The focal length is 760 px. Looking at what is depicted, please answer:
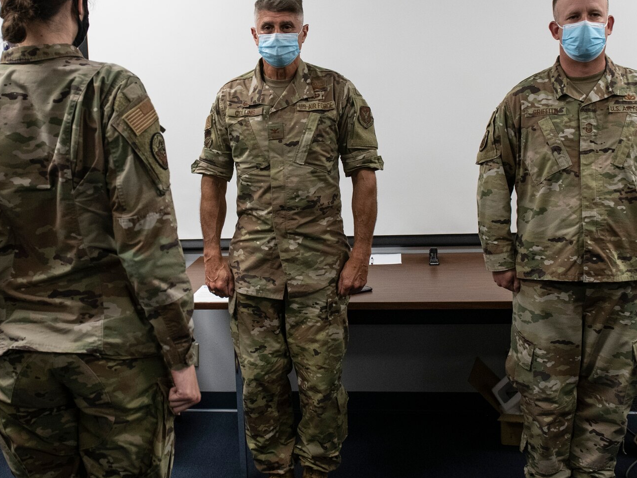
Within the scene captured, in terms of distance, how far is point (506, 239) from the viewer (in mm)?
2520

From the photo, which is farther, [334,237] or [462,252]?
[462,252]

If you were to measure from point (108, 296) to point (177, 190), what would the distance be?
213 centimetres

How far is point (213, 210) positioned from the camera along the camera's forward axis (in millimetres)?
2620

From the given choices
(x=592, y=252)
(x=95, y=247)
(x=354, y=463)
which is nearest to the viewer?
(x=95, y=247)

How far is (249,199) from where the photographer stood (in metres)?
2.53

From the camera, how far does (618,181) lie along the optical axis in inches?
93.9

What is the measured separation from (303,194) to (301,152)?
13 cm

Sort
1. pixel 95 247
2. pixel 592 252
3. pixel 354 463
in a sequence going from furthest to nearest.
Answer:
pixel 354 463, pixel 592 252, pixel 95 247

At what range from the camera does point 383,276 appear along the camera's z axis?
314 cm

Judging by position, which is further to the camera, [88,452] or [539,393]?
[539,393]

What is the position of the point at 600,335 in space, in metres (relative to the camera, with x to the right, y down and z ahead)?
(0.88, 0.30, 2.46)

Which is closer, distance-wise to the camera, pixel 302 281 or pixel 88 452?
pixel 88 452

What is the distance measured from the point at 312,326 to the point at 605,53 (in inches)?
49.9

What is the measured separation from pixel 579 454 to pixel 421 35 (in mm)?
1826

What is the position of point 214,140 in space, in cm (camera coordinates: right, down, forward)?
(-36, -34, 259)

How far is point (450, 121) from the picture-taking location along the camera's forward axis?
3403mm

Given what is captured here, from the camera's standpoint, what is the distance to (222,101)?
2561 millimetres

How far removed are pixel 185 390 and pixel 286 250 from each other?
1.00 m

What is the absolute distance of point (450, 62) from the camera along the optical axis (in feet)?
11.0

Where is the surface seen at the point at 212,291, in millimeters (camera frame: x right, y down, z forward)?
(-361, 178, 2582)

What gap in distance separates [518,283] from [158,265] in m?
1.46

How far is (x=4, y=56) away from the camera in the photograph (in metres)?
1.46
